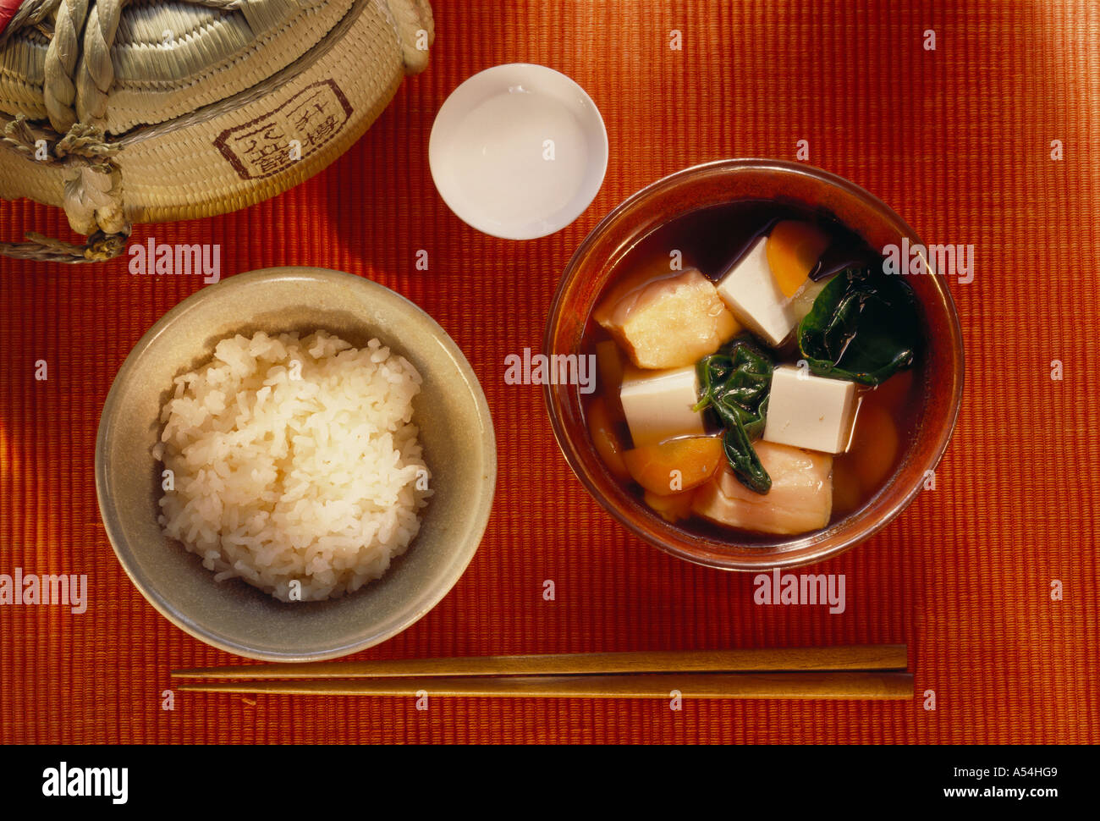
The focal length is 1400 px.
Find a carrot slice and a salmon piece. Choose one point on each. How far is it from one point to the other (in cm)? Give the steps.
Carrot slice: pixel (674, 464), depth: about 40.1 cm
Salmon piece: pixel (783, 497), depth: about 40.0 cm
Gap in the image plane: about 3.3 cm
Depth gap = 40.1 - 40.0 = 0.1 cm
Total distance = sqrt(gap in the image plane^2 + depth gap^2) = sqrt(3.3^2 + 0.1^2) = 3.3 cm
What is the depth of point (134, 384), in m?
0.40
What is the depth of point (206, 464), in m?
0.41
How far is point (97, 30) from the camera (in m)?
0.36
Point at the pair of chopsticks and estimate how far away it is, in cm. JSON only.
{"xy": [590, 677], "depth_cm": 44.2}
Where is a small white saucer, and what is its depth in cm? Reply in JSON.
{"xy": [518, 151], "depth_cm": 44.6}
